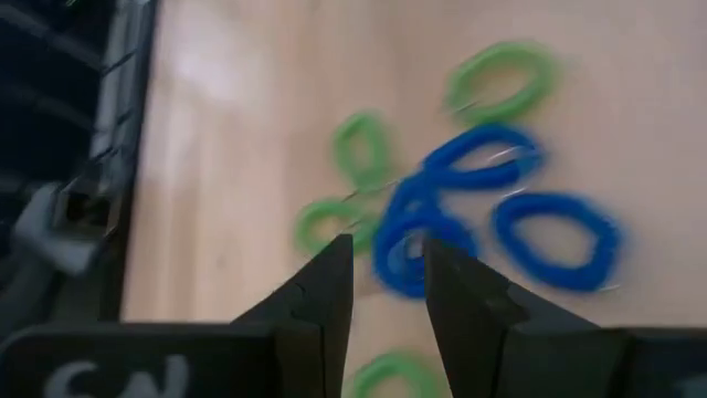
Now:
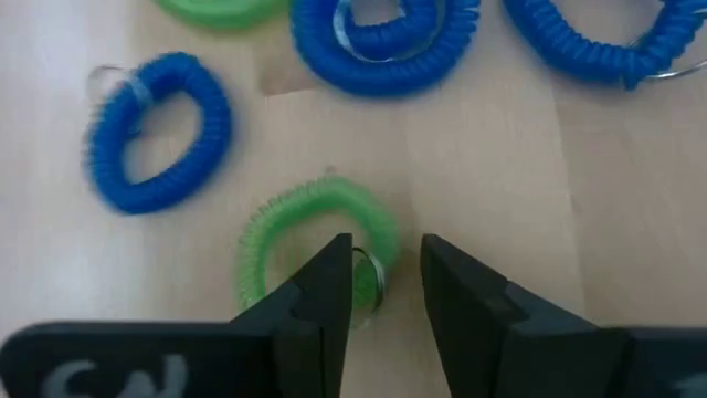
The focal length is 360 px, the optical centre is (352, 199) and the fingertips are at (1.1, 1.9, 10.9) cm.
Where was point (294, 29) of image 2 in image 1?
[373, 260]
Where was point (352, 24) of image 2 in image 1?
[406, 256]
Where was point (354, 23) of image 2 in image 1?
[407, 255]
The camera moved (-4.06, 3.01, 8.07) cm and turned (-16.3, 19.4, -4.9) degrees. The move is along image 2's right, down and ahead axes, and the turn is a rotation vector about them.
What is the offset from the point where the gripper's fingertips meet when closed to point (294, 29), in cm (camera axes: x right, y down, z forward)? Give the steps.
Match in image 1: (373, 260)
Lens distortion: small
With the camera's turn undone = (373, 260) rotated by (16.3, -19.4, 4.9) degrees = (247, 152)
Parallax in y = 152 - 29 = 123 px
Pixels from centre = 152 - 199 = -47 px
Depth = (focal length * move down - pixels from centre * move ahead) / parallax = (360 * 3.01 - (-47) * 8.07) / 123 = (1083.6 - (-379.29)) / 123 = 1462.89 / 123 = 11.9 cm
Right of the camera = (x - centre x) * depth / focal length = (294 - 352) * 11.9 / 360 = -1.9 cm
Down from the camera = (y - centre y) * depth / focal length = (29 - 199) * 11.9 / 360 = -5.6 cm
Offset = (right, down, depth) - fingertips = (-1.9, -5.6, 11.9) - (1.1, 1.9, 10.9) = (-3.0, -7.5, 1.0) cm
Between the fingers? no
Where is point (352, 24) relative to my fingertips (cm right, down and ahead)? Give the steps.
Match in image 1: (406, 256)
Lens distortion: small
With the camera's turn undone = (406, 256) rotated by (16.3, -19.4, 4.9) degrees = (282, 151)
Parallax in y = 151 - 24 = 127 px
Pixels from centre = 151 - 199 = -48 px
Depth = (focal length * move down - pixels from centre * move ahead) / parallax = (360 * 3.01 - (-48) * 8.07) / 127 = (1083.6 - (-387.36)) / 127 = 1470.96 / 127 = 11.6 cm
Right of the camera = (x - centre x) * depth / focal length = (352 - 352) * 11.6 / 360 = 0.0 cm
Down from the camera = (y - centre y) * depth / focal length = (24 - 199) * 11.6 / 360 = -5.6 cm
Offset = (right, down, depth) - fingertips = (0.0, -5.6, 11.6) - (1.1, 1.9, 10.9) = (-1.1, -7.5, 0.7) cm
Between the fingers? no
